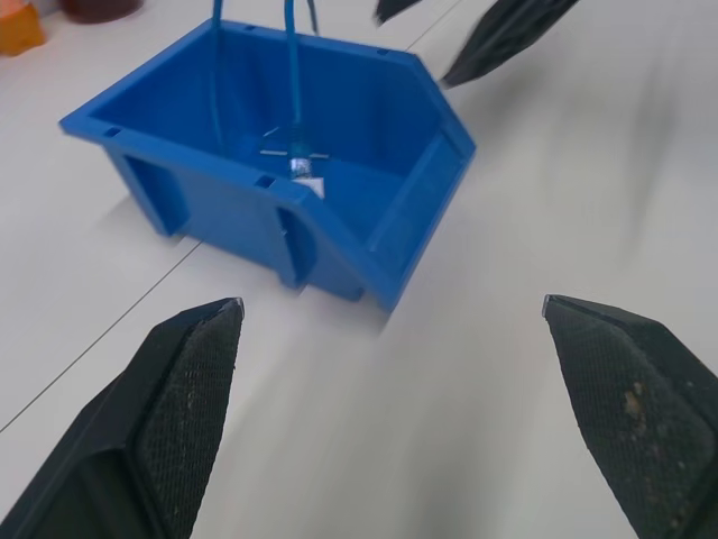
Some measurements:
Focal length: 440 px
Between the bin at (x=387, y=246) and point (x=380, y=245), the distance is 4 millimetres.
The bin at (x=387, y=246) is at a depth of 199 millimetres.
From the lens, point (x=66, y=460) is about 55 millimetres away.
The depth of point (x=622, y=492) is 73 millimetres.
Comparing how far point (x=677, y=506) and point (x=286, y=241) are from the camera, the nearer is point (x=677, y=506).
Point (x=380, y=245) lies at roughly 196 millimetres from the camera.
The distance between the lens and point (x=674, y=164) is 284 millimetres.
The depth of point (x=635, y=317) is 79 millimetres.
